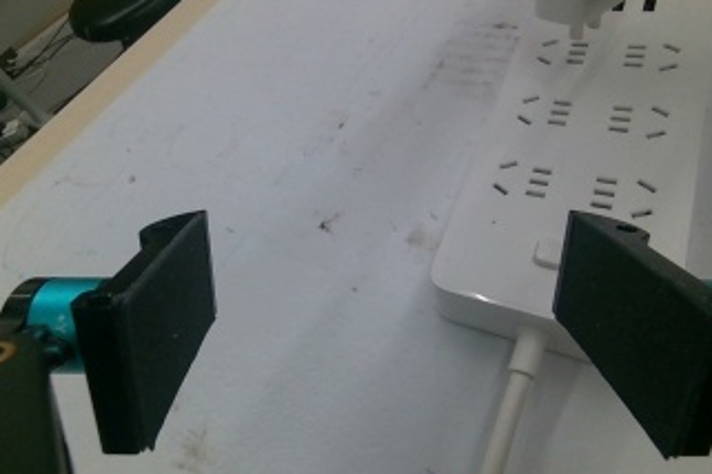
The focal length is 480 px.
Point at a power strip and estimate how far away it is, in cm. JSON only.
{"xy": [591, 138], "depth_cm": 21.0}
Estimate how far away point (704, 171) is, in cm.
21.8
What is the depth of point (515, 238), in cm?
19.3
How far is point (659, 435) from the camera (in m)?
0.08
